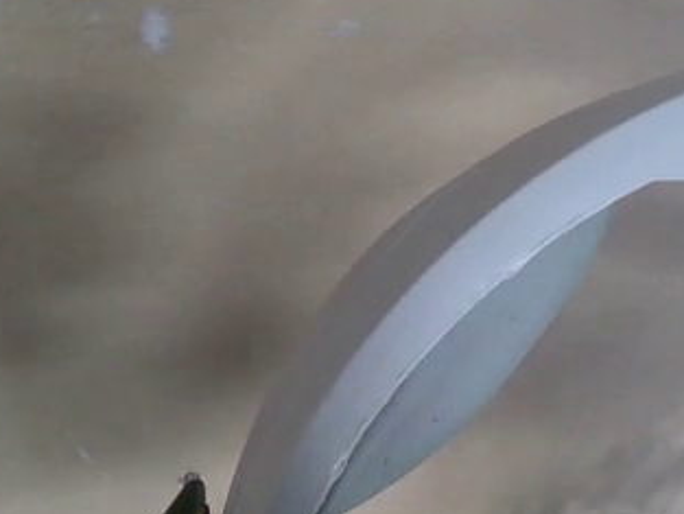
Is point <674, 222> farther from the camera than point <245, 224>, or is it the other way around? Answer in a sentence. In this photo, of point <674, 222> and point <245, 224>, the more distant one is point <674, 222>.
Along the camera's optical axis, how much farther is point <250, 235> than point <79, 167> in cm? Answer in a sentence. The depth offset of point <250, 235> relative to point <79, 167> is 2.7 centimetres.
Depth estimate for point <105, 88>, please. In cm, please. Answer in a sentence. As far as I can tell, point <105, 88> is 15.8 centimetres from the camera.
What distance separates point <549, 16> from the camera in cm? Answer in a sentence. Point <549, 16> is at a depth of 20.9 centimetres.
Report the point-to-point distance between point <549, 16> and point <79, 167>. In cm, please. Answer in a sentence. The direct distance between point <549, 16> and point <79, 167> works out to 10.8 centimetres.
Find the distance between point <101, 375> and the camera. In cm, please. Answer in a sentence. The camera is separated from point <101, 375> by 18.2 centimetres.
